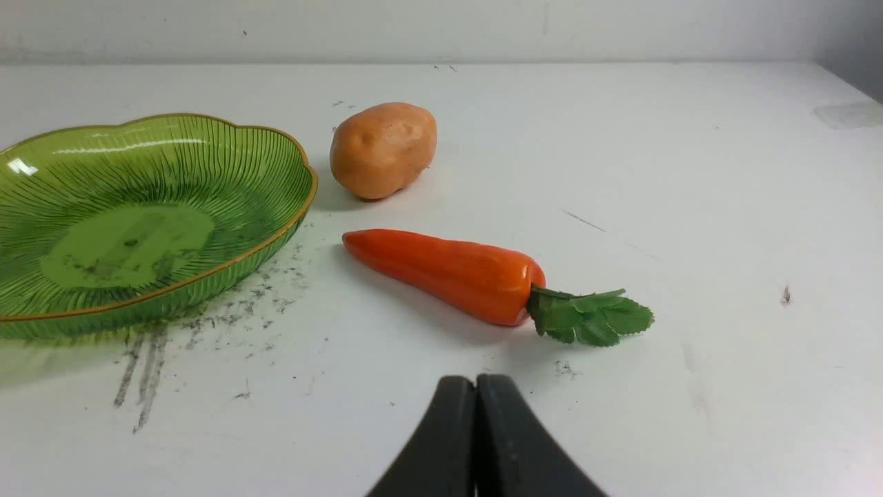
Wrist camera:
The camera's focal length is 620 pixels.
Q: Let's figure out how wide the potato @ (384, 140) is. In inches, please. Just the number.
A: 3.4
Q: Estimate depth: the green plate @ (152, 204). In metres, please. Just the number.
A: 0.457
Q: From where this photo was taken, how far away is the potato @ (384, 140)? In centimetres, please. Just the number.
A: 44.0
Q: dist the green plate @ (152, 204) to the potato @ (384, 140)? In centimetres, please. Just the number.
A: 17.7
